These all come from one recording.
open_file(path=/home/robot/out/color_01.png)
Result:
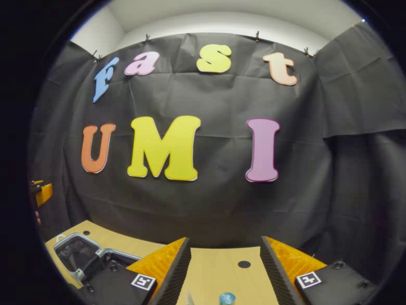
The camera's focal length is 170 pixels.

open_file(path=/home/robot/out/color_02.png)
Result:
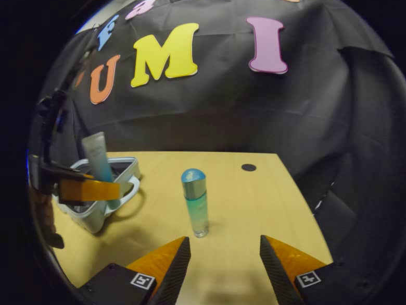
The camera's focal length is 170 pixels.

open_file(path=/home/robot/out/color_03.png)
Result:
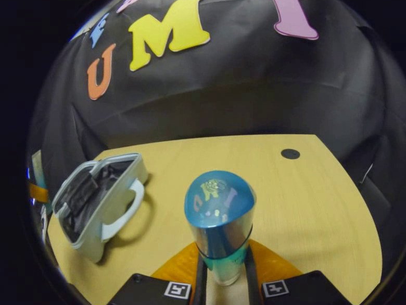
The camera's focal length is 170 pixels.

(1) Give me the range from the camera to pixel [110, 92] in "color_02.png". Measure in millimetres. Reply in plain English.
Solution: 734 millimetres or so.
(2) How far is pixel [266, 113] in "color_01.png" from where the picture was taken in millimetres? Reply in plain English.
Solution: 765 millimetres, roughly.
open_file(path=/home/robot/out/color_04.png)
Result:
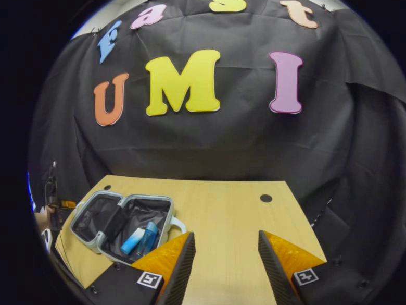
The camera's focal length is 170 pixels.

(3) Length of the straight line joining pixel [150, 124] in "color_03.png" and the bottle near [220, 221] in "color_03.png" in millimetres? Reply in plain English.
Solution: Straight line: 727 millimetres.
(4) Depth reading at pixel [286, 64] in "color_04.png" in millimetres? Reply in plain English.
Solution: Its depth is about 594 millimetres.
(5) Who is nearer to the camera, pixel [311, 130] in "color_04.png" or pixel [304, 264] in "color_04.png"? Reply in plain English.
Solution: Pixel [304, 264] in "color_04.png" is the nearer one.
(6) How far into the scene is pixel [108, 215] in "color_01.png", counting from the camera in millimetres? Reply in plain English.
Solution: Looks like 779 millimetres.
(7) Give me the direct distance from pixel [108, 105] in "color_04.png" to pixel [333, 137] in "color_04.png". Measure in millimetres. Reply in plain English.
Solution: 1120 millimetres
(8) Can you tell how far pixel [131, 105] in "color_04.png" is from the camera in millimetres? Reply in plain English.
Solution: Pixel [131, 105] in "color_04.png" sits about 748 millimetres away.
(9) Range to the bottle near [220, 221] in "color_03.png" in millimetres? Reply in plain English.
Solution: Somewhere near 68 millimetres.
